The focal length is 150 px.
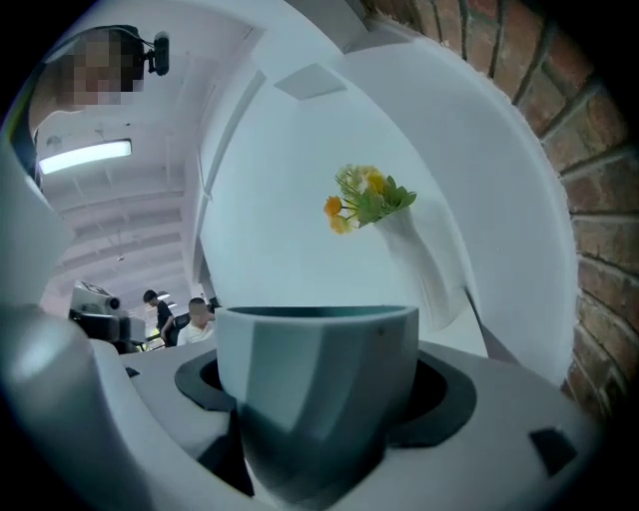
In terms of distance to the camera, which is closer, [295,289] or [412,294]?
[412,294]

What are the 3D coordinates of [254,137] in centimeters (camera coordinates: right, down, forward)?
(-36.5, -66.1, 66.3)

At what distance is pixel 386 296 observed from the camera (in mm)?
441

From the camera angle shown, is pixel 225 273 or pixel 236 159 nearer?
pixel 236 159

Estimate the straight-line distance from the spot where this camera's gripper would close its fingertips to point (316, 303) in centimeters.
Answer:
55.8

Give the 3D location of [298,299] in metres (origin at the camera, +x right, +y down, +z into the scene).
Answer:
(-0.108, 0.210, 0.715)

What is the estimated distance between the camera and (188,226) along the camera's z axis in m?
2.130

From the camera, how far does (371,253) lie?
0.441 m

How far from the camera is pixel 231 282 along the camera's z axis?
4.225ft

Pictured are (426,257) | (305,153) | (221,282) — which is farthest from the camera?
(221,282)

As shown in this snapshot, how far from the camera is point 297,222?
60.5 cm

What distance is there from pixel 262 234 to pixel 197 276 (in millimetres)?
4072

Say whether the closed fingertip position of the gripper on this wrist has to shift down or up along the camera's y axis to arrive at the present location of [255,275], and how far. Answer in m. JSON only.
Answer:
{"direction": "down", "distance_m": 0.072}

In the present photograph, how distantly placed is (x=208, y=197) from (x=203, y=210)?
12.04 inches

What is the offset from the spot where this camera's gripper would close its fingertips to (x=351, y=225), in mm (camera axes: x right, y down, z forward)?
(64, -110, 158)

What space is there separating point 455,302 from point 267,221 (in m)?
0.775

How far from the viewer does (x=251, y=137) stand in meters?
0.678

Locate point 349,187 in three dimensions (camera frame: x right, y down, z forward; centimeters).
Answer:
(5.3, -12.5, 25.3)

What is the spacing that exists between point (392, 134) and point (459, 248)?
1.070ft

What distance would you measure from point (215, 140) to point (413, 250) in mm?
1513

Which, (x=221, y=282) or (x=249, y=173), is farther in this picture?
(x=221, y=282)

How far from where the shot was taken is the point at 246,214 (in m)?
0.846

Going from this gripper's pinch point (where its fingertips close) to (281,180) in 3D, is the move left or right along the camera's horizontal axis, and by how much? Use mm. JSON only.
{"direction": "left", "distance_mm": 165}

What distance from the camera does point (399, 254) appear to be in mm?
244

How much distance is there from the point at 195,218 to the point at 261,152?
1.656 metres

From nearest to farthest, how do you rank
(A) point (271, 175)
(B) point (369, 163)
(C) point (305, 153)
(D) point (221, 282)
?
(B) point (369, 163), (C) point (305, 153), (A) point (271, 175), (D) point (221, 282)

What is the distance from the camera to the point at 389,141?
1.045 ft
